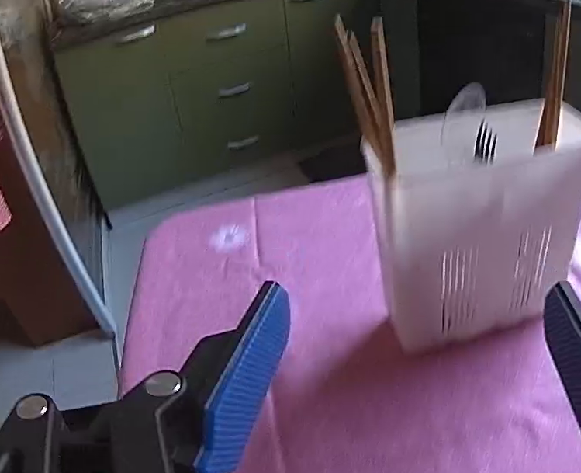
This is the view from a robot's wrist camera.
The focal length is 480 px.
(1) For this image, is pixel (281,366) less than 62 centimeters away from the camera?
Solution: Yes
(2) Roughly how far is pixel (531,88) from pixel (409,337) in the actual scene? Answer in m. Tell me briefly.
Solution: Pixel (531,88) and pixel (409,337) sit about 1.077 meters from each other.
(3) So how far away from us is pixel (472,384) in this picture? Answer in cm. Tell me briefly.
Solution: Pixel (472,384) sits 30.7 centimeters from the camera.
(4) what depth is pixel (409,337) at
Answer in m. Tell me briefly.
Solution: The z-distance from the camera to pixel (409,337) is 0.327 meters.
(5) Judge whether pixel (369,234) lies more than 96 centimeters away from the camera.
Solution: No
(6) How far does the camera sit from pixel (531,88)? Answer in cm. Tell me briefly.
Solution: From where the picture was taken, pixel (531,88) is about 112.0 centimeters away.
